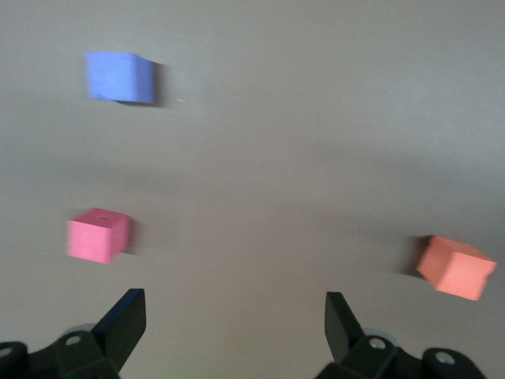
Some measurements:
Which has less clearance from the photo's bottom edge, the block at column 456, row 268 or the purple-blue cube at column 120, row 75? The block
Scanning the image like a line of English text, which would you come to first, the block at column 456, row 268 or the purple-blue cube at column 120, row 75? The purple-blue cube
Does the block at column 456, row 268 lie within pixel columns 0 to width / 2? No
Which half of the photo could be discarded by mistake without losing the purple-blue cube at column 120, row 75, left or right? Right
